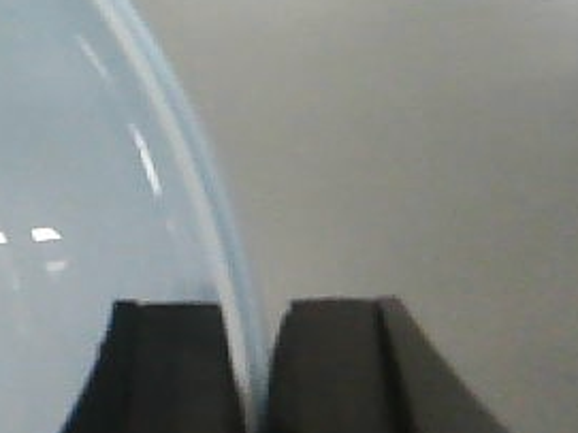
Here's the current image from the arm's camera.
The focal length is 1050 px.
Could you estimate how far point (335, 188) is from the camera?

172 cm.

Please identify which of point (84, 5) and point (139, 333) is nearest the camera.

Point (139, 333).

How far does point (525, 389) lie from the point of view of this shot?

136 cm.

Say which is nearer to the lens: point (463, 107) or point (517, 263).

Point (517, 263).

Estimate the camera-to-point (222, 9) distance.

228 cm.

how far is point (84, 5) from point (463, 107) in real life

173 cm.

